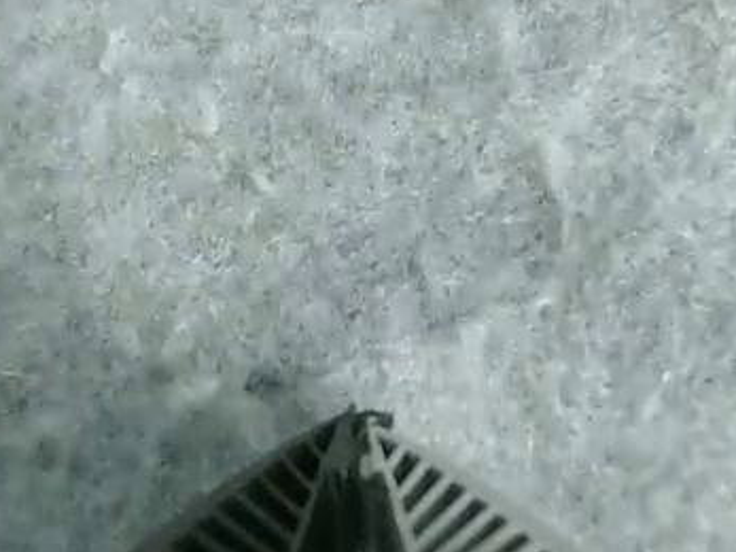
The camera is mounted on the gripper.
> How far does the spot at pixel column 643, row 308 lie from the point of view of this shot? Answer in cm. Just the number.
12.8
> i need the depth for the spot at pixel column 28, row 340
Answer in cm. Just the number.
14.3
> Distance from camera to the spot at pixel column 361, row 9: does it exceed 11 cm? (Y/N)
Y
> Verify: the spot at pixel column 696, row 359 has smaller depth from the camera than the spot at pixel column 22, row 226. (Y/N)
Y
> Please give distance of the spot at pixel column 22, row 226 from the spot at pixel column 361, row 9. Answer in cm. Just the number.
6.0
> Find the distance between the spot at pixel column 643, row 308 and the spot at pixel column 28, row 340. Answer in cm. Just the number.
8.9
